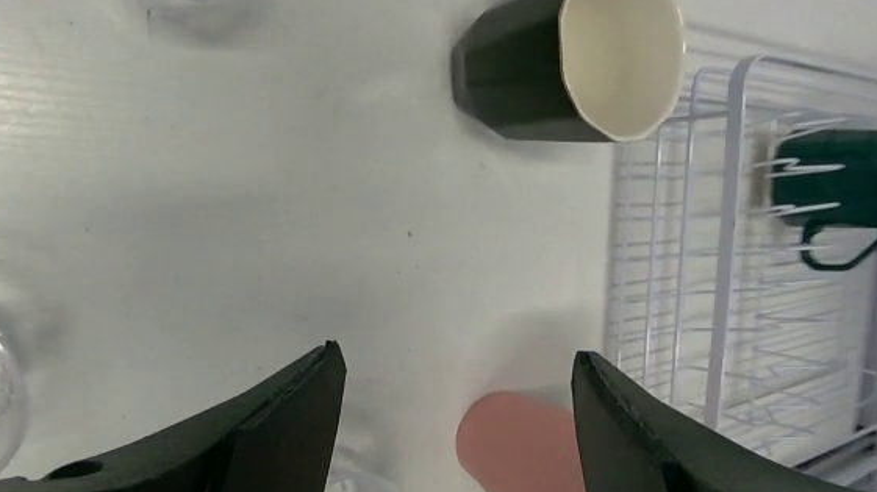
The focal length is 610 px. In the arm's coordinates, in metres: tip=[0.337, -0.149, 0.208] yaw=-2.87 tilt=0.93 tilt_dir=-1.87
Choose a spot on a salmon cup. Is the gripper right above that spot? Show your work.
Salmon cup: at (521, 472)
Going straight down, the gripper lands at: (241, 276)
Offset right in the picture ≈ 0.124 m
Offset up in the picture ≈ -0.108 m
Picture right, in the arm's axes = (cos(yaw), sin(yaw)) = (cos(-2.87), sin(-2.87)) = (-0.963, -0.268)
Picture up, in the arm's axes = (-sin(yaw), cos(yaw)) = (0.268, -0.963)
Move = offset right × picture right + offset up × picture up = 0.124 × (-0.963, -0.268) + (-0.108) × (0.268, -0.963) = (-0.148, 0.071) m
Goal = tip + move = (0.337, -0.149) + (-0.148, 0.071) = (0.189, -0.078) m
Distance to move = √((-0.148)² + 0.071²) = 0.164 m
Lined up (within 0.02 m)? 0.164 ≥ 0.02, so no
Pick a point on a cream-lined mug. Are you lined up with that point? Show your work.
Cream-lined mug: at (569, 50)
Going straight down, the gripper lands at: (241, 276)
Offset right in the picture ≈ 0.115 m
Offset up in the picture ≈ 0.106 m
Picture right, in the arm's axes = (cos(yaw), sin(yaw)) = (cos(-2.87), sin(-2.87)) = (-0.963, -0.268)
Picture up, in the arm's axes = (-sin(yaw), cos(yaw)) = (0.268, -0.963)
Move = offset right × picture right + offset up × picture up = 0.115 × (-0.963, -0.268) + 0.106 × (0.268, -0.963) = (-0.082, -0.133) m
Goal = tip + move = (0.337, -0.149) + (-0.082, -0.133) = (0.255, -0.282) m
Distance to move = √((-0.082)² + (-0.133)²) = 0.156 m
Lined up (within 0.02 m)? 0.156 ≥ 0.02, so no
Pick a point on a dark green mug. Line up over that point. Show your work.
Dark green mug: at (859, 178)
Going straight down, the gripper lands at: (241, 276)
Offset right in the picture ≈ 0.424 m
Offset up in the picture ≈ 0.061 m
Picture right, in the arm's axes = (cos(yaw), sin(yaw)) = (cos(-2.87), sin(-2.87)) = (-0.963, -0.268)
Picture up, in the arm's axes = (-sin(yaw), cos(yaw)) = (0.268, -0.963)
Move = offset right × picture right + offset up × picture up = 0.424 × (-0.963, -0.268) + 0.061 × (0.268, -0.963) = (-0.392, -0.172) m
Goal = tip + move = (0.337, -0.149) + (-0.392, -0.172) = (-0.055, -0.321) m
Distance to move = √((-0.392)² + (-0.172)²) = 0.428 m
Already lined up (within 0.02 m)? 0.428 ≥ 0.02, so no
